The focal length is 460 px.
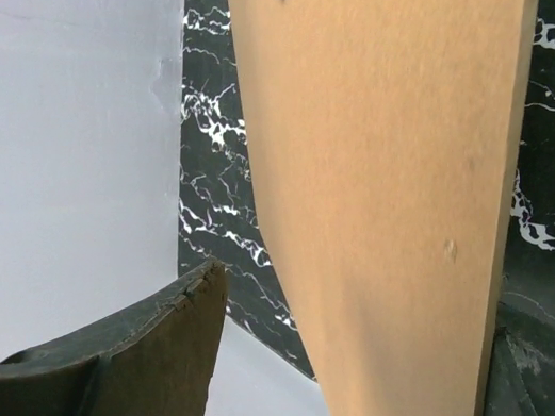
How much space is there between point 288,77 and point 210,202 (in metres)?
0.435

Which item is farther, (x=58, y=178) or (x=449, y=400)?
(x=58, y=178)

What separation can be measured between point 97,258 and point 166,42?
0.994 ft

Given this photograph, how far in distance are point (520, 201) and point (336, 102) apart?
0.229m

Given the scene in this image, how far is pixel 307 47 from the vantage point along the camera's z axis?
179mm

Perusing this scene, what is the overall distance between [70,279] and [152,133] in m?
0.222

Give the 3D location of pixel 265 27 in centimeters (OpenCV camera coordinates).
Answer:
(-0.6, -9.8, 25.3)

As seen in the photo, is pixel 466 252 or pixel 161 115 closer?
pixel 466 252

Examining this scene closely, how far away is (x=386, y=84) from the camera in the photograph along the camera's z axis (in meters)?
0.113

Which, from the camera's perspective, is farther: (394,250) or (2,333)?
(2,333)

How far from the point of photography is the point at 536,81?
0.298 m

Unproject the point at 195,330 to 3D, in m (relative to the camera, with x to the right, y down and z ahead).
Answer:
(-0.020, 0.031, 0.119)

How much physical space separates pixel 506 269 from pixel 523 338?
28.3cm

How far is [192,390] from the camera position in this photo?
11.7 centimetres

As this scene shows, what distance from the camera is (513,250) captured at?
0.325 metres

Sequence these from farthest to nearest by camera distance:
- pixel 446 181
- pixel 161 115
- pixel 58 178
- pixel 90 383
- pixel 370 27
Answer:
pixel 161 115 → pixel 58 178 → pixel 370 27 → pixel 446 181 → pixel 90 383

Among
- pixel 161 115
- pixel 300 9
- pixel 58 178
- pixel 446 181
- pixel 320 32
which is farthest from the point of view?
pixel 161 115

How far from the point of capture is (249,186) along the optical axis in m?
0.564

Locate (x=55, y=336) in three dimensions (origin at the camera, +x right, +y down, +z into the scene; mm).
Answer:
(-293, 173, 647)

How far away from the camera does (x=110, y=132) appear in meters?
0.617

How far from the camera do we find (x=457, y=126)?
0.276ft

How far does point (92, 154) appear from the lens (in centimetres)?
61.1

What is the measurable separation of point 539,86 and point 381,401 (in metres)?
0.254
